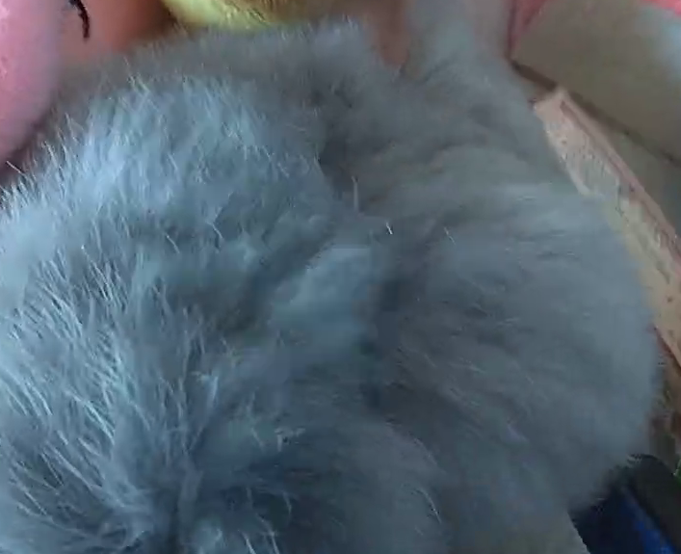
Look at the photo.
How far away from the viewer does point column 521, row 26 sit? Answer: 14.5 cm
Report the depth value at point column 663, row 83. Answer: 13.5 cm
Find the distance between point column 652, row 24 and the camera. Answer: 12.1 cm
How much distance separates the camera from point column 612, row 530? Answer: 8.1 cm
